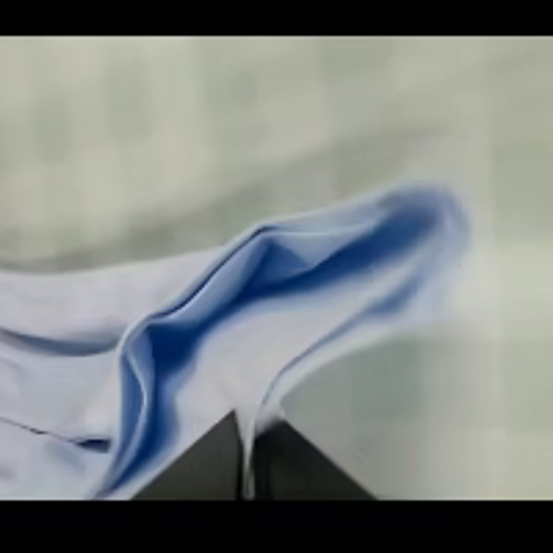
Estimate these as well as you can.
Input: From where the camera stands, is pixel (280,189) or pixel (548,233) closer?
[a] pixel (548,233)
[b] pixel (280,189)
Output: [a]
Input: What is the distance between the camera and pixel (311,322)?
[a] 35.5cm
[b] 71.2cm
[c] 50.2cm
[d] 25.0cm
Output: [a]
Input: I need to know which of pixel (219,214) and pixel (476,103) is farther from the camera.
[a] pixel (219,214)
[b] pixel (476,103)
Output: [a]
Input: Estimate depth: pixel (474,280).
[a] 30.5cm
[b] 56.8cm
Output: [a]
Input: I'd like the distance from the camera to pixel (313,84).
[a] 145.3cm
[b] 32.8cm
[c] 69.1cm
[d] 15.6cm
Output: [b]
